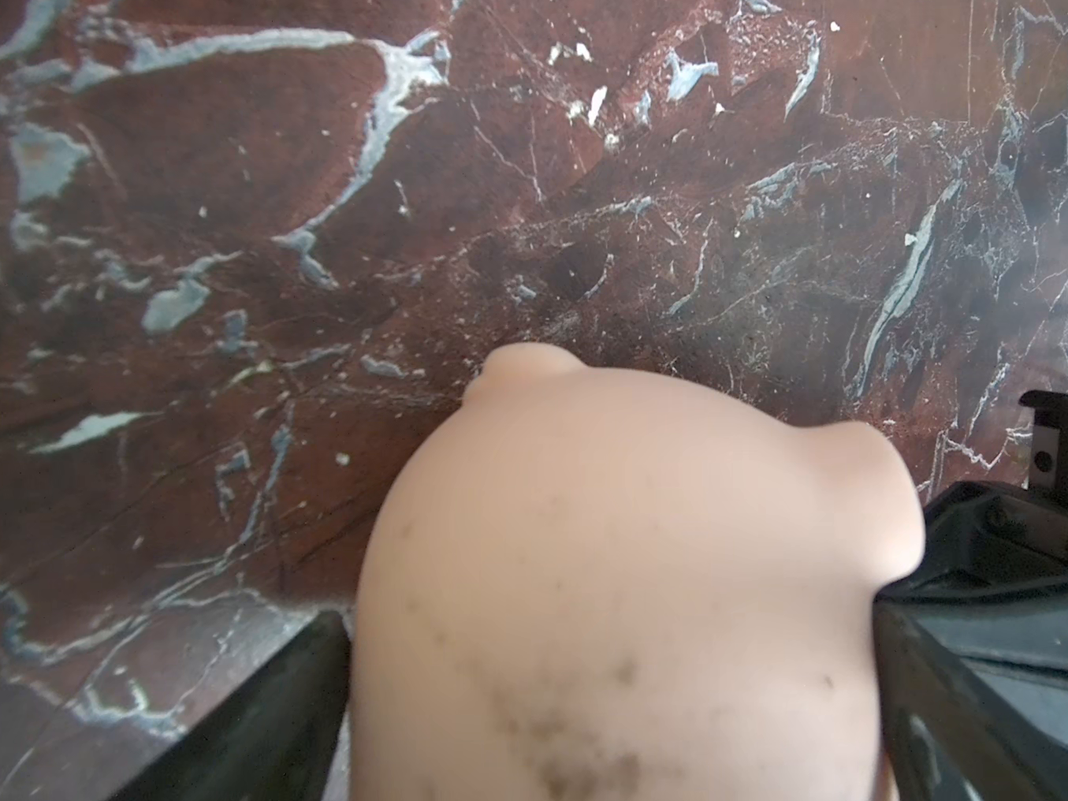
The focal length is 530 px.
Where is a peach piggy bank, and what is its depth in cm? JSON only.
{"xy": [635, 552], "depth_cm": 7.7}
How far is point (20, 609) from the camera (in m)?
0.104
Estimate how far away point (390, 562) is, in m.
0.081
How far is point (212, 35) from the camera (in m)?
0.113
